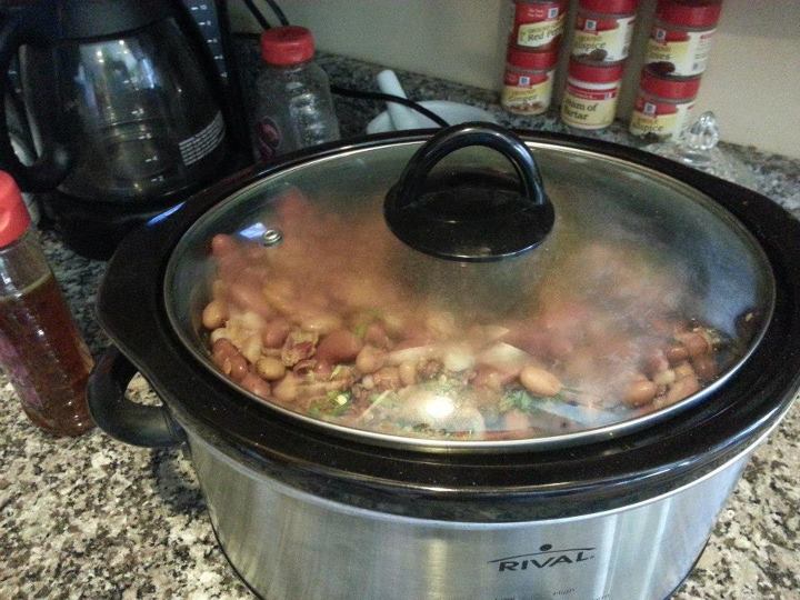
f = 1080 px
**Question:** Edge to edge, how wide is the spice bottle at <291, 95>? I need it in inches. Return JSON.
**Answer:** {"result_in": 2.3}

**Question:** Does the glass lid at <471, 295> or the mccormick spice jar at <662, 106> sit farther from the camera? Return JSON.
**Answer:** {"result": "mccormick spice jar"}

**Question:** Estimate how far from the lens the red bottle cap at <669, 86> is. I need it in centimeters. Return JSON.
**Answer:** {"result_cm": 77.7}

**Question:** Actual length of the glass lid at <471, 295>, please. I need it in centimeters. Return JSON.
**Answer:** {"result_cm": 33.7}

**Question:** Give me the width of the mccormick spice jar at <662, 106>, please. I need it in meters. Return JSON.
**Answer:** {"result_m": 0.044}

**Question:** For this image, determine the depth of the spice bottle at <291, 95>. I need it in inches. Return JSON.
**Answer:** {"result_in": 33.5}

